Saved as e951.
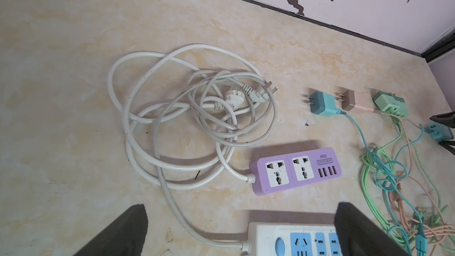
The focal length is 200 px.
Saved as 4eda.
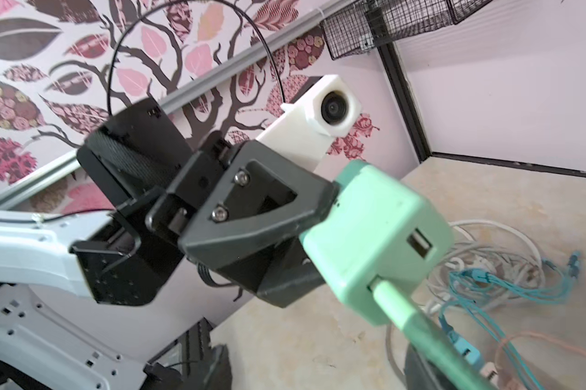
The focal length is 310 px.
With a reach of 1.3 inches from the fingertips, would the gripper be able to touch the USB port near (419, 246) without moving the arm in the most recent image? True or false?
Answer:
False.
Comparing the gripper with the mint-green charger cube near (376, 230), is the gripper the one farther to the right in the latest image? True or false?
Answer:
False.
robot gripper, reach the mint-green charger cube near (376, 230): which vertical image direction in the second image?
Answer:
Up.
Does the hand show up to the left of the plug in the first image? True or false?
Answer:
True.
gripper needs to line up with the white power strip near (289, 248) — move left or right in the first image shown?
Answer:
Right.
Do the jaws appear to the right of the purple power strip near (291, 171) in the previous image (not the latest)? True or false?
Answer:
False.
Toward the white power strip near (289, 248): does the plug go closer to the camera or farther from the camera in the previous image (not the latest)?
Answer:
Closer.
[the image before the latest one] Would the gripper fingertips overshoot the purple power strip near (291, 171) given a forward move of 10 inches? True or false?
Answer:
True.
